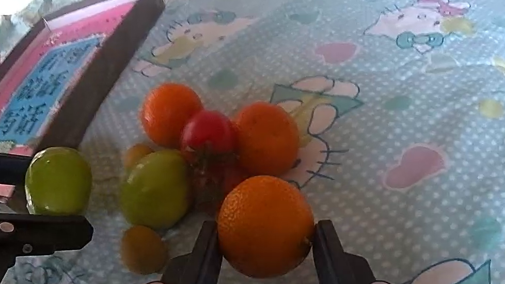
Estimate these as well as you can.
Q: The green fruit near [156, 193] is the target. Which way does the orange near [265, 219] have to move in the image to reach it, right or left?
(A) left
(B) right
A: (A) left
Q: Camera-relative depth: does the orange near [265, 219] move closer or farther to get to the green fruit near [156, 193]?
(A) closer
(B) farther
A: (B) farther
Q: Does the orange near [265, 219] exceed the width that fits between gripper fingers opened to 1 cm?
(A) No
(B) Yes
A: (B) Yes
